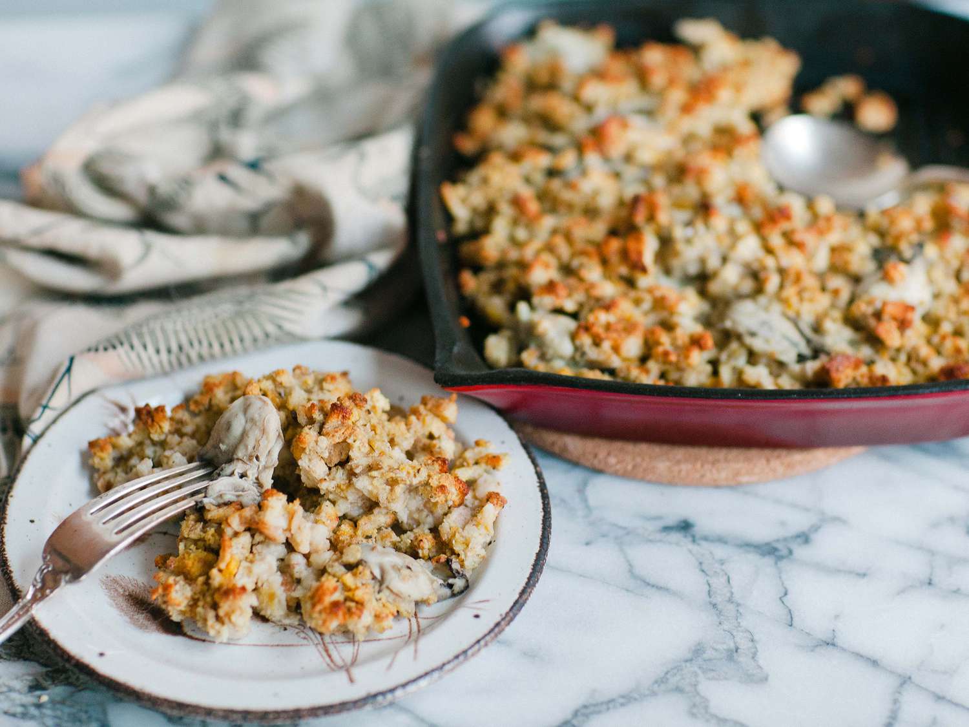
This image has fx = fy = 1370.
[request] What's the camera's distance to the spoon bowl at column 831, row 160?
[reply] 58.8 cm.
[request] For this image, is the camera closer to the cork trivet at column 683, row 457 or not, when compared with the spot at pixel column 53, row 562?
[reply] Nope.
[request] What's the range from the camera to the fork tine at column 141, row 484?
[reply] 42.4 cm.
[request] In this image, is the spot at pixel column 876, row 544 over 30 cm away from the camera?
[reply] Yep.
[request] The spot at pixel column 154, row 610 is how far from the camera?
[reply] 41.4 cm.
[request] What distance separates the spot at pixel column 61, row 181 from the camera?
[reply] 56.3 cm.
